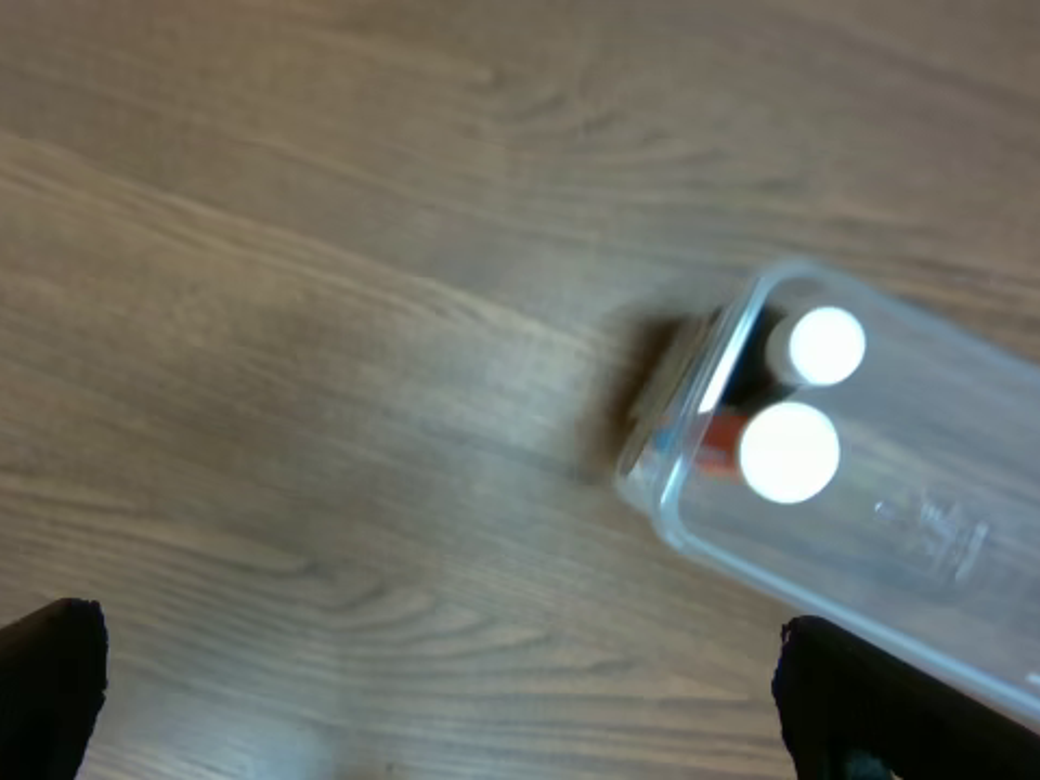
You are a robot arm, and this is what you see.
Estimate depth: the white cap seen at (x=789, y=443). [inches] 10.1 inches
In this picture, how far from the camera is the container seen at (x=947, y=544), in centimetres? 39.3 centimetres
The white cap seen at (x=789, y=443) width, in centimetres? 3.7 centimetres
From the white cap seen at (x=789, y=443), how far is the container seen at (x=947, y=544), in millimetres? 219 millimetres
